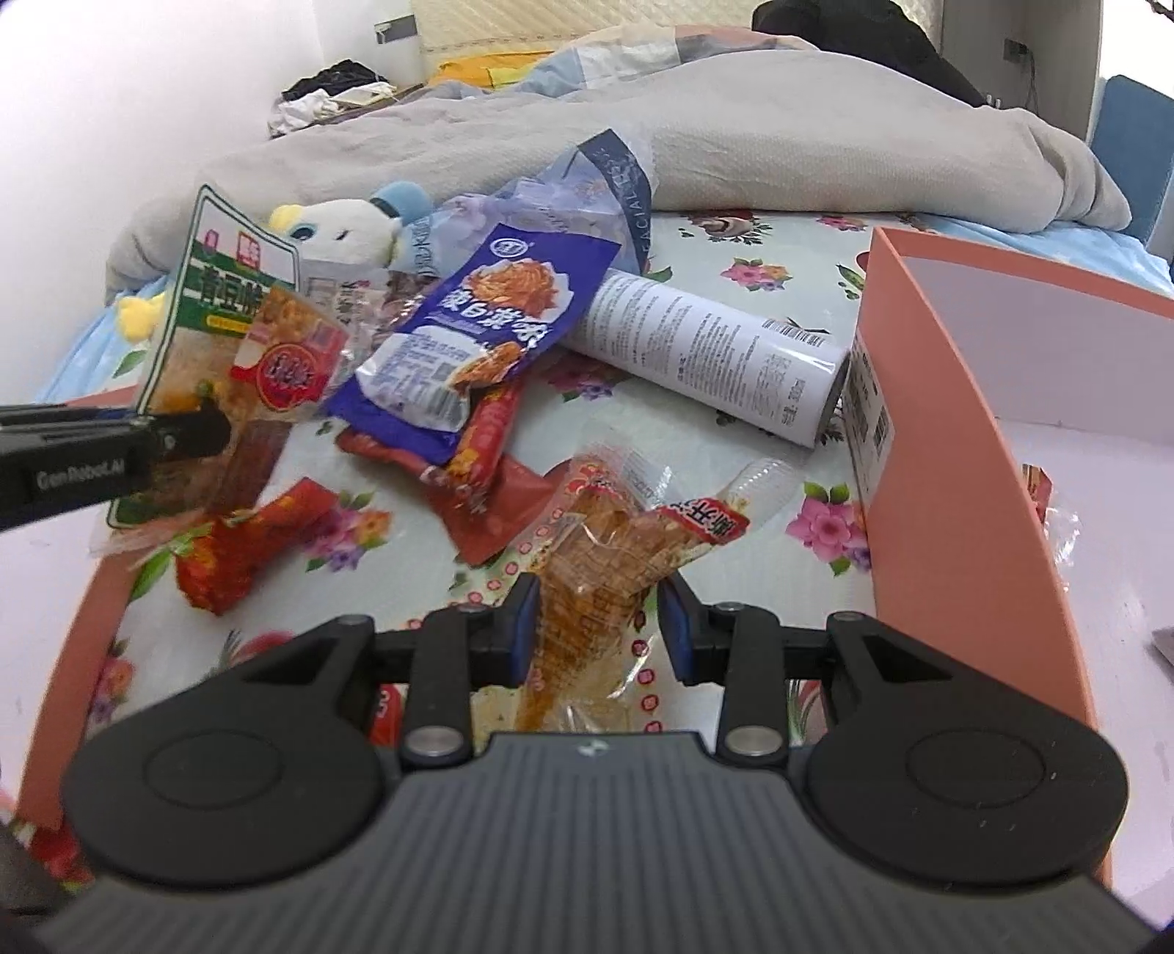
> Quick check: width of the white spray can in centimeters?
5.5 cm
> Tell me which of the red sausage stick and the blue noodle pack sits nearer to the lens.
the red sausage stick
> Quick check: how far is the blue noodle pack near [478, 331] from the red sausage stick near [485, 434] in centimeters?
7.8 cm
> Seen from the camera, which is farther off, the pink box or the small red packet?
the small red packet
